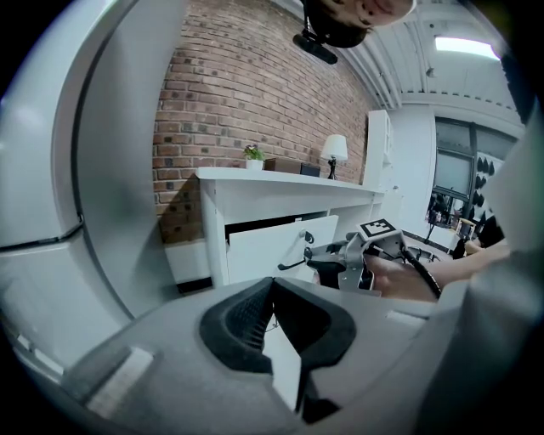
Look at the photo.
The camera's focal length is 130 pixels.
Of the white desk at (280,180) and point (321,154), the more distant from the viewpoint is point (321,154).
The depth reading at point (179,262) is 642 mm.
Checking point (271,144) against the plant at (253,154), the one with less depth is the plant at (253,154).
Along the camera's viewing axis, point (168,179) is 539 mm out.
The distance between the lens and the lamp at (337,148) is 840 mm.
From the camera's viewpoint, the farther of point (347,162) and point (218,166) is point (347,162).
